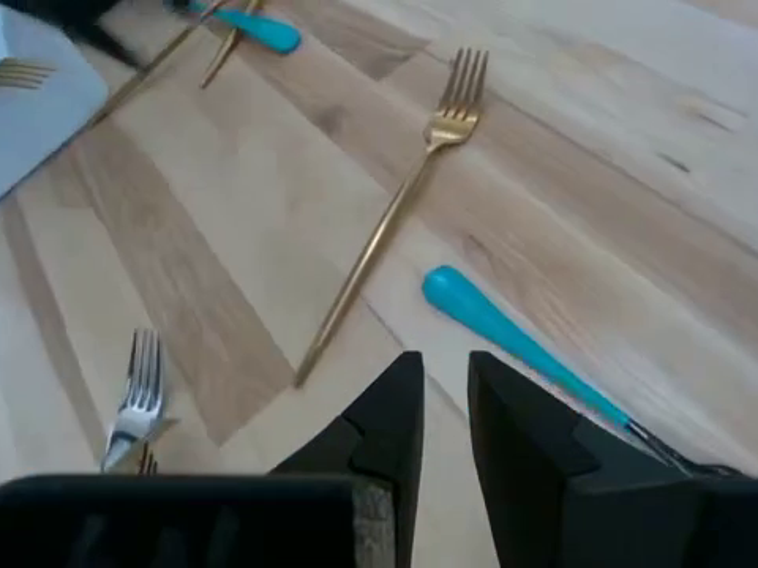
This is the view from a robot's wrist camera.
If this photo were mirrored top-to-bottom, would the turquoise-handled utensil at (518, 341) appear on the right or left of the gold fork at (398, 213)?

right

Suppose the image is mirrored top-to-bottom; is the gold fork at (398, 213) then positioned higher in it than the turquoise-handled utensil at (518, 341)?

no

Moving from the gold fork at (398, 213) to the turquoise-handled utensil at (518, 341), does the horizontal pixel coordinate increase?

yes

